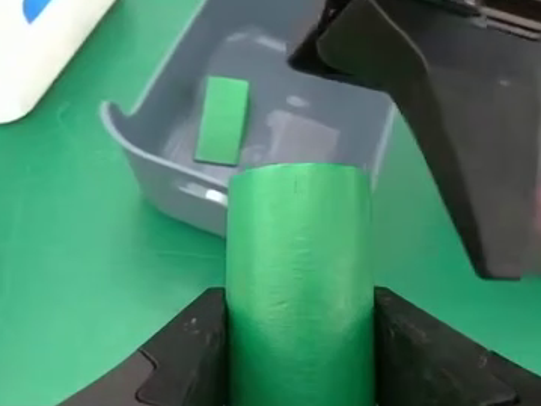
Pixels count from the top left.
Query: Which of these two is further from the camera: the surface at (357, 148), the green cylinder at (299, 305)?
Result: the surface at (357, 148)
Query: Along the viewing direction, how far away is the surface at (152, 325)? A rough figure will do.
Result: ~11in
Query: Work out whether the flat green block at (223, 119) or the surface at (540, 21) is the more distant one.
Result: the surface at (540, 21)
